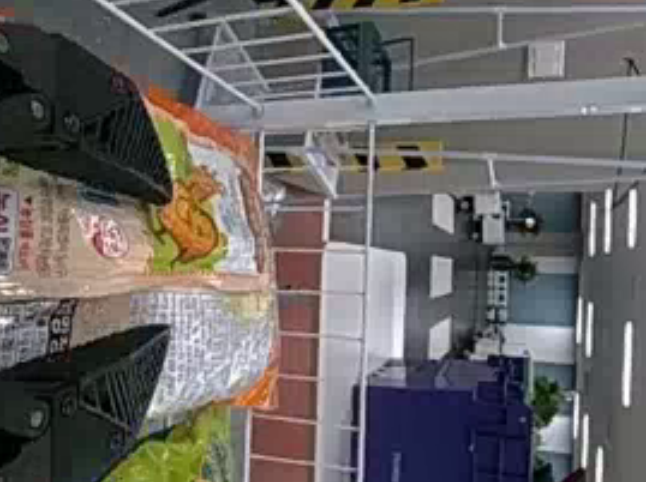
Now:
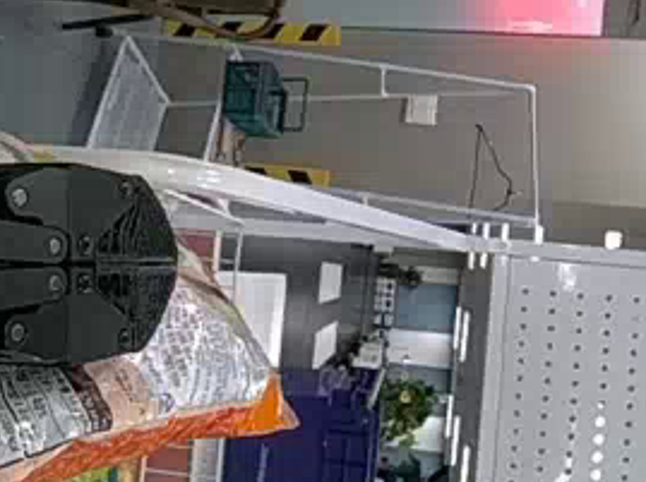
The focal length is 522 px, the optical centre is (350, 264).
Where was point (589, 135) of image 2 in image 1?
out of view
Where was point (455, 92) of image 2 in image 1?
[585, 34]
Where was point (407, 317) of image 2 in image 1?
[522, 311]
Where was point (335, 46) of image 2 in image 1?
[439, 3]
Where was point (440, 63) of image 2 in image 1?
[565, 4]
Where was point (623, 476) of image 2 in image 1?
out of view
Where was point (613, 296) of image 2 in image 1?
out of view
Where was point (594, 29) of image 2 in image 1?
out of view
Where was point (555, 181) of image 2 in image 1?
out of view
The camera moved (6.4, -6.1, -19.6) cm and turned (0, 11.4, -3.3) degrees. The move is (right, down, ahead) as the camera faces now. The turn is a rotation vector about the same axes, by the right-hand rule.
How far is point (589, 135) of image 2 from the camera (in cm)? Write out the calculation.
Same point in image 1: out of view, so can't triangulate
Estimated depth ≈ 206.9 cm
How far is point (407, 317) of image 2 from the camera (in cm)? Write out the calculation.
Same point in image 1: (522, 311)
Lens distortion: small
With the camera's turn undone = (522, 311) rotated by (0, -11.4, 3.3) degrees = (410, 315)
Disparity in x = 410 - 407 = 3 px, too small to triangulate
Estimated depth ≈ 990.0 cm
